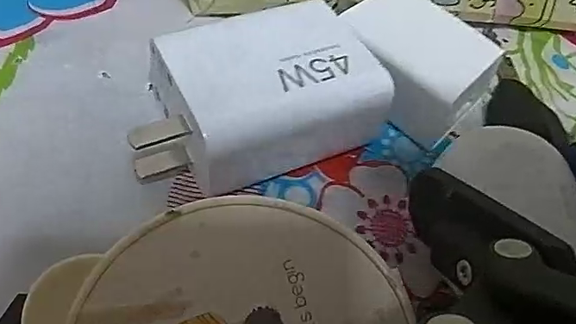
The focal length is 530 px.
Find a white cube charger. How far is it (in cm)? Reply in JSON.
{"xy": [264, 93], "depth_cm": 13.3}
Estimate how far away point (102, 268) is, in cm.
9.5
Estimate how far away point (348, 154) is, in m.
0.155
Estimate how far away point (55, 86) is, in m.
0.168
